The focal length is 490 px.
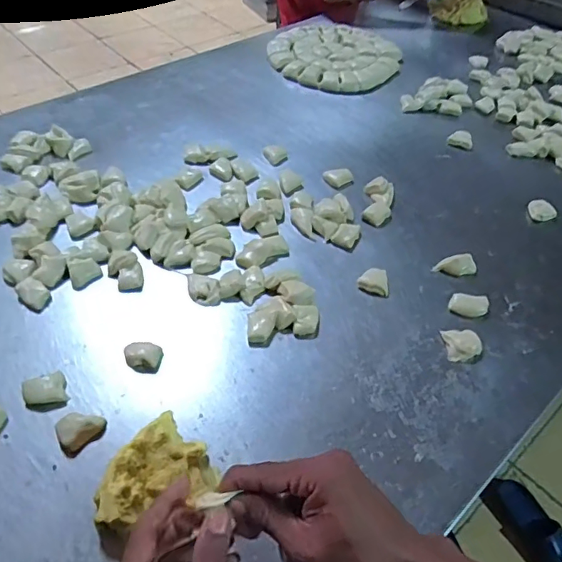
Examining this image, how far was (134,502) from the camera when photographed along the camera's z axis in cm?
43.6

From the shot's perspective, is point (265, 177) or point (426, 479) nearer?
point (426, 479)

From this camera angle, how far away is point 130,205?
76.5 centimetres

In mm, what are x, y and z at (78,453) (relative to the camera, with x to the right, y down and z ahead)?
(-208, 177, 504)

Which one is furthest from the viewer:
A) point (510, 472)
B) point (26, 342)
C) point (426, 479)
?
point (510, 472)

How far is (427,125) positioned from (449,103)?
0.308 ft

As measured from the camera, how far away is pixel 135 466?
17.73 inches

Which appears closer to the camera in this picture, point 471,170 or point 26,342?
point 26,342

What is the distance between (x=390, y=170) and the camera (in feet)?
2.91

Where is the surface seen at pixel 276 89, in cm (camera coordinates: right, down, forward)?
(-1.0, -43.2, 110.3)

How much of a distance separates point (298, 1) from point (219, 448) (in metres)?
1.52

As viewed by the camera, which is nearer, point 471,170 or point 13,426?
point 13,426

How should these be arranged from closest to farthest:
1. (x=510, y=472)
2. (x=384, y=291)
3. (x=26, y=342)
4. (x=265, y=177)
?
(x=26, y=342) < (x=384, y=291) < (x=265, y=177) < (x=510, y=472)

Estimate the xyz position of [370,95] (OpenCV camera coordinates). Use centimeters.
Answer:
(20.1, -41.5, 109.8)

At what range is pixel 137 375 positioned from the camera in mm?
573

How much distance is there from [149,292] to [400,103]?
709mm

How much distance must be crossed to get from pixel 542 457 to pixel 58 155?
1.46 metres

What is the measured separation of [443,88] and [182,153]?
0.60 metres

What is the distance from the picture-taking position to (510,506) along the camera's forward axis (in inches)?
51.45

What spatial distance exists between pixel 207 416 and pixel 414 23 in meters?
1.35

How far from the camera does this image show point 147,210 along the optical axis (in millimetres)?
761

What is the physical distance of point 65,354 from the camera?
0.59m

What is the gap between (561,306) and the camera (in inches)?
27.02
